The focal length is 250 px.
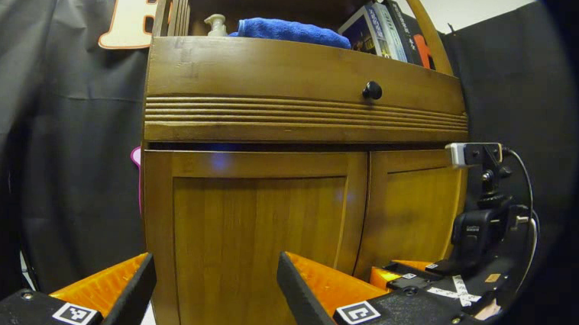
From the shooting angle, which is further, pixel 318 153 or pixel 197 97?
pixel 318 153

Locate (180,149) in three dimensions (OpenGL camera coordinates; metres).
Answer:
(-0.112, 0.014, -0.234)

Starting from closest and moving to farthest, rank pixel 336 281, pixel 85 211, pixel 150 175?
pixel 336 281 → pixel 150 175 → pixel 85 211

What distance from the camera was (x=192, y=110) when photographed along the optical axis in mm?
231

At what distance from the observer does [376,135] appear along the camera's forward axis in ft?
1.004

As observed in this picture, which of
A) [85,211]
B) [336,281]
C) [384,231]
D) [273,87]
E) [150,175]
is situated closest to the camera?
[336,281]

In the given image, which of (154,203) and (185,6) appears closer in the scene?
(154,203)

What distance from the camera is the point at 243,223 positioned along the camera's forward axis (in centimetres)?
26.3

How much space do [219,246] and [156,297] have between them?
0.386 feet

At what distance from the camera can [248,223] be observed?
0.265m

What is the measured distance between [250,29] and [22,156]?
1.907ft

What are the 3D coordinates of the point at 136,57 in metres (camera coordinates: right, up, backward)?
(-0.397, 0.326, -0.505)

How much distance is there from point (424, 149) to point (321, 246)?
22.8 centimetres

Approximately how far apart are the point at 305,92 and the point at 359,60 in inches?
4.34

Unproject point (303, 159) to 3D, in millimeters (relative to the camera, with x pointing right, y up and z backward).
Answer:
(16, 3, -278)

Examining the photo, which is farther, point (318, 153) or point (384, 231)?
point (384, 231)

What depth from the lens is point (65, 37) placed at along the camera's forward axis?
0.371m

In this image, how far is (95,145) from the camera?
459 millimetres

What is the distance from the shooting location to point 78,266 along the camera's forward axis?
0.416 metres

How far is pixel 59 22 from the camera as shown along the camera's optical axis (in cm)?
34.2

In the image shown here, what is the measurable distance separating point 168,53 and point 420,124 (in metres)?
0.364

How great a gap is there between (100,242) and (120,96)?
450 millimetres

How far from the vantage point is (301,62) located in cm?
27.5
